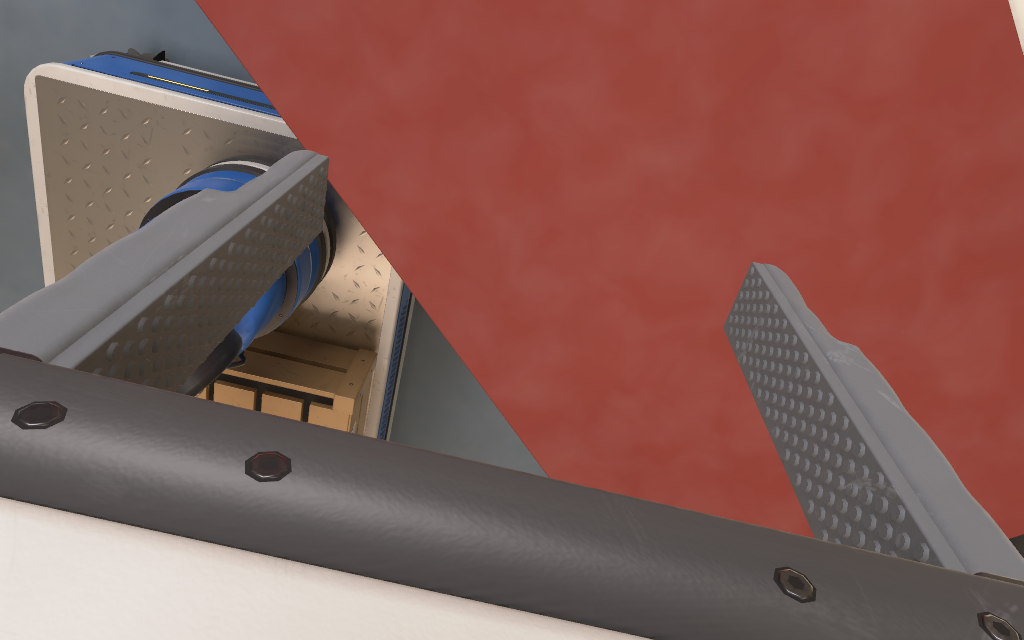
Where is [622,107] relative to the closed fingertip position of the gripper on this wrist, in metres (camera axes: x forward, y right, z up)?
(0.191, 0.058, 0.102)

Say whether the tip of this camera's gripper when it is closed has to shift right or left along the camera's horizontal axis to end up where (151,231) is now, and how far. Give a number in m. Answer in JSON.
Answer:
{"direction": "left", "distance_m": 0.078}

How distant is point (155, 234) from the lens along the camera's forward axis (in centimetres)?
13.2

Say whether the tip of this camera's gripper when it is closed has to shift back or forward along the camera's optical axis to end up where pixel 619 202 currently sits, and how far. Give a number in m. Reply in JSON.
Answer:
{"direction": "forward", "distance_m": 0.218}

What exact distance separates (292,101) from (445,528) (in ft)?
1.29

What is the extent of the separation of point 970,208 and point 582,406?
0.905 ft

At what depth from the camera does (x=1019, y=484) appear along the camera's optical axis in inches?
19.80

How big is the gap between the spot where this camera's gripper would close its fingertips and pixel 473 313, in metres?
0.26

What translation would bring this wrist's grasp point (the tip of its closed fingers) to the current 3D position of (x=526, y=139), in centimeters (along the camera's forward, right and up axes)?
(20.3, 0.2, 8.7)

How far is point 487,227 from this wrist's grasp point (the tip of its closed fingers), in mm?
235

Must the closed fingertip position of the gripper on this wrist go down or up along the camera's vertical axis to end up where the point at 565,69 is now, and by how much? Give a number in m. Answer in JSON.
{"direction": "up", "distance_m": 0.122}

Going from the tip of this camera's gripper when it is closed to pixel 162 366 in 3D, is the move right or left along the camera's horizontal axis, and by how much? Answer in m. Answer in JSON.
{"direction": "left", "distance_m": 0.069}

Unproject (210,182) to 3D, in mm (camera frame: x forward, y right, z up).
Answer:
(792, -353, 161)

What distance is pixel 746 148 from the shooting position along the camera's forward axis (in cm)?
40.4

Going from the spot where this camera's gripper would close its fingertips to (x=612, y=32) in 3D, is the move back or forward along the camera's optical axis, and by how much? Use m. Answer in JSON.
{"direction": "forward", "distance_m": 0.172}

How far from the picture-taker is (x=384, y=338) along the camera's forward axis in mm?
1038

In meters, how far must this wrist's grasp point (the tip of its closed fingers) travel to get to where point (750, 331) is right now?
0.07

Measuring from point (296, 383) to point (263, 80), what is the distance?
0.60 meters

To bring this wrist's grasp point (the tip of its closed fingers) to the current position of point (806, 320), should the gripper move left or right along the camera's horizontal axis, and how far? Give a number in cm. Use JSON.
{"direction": "right", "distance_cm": 6.7}

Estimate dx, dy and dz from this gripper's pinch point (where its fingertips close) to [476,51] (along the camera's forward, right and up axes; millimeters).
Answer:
(182, -27, 132)
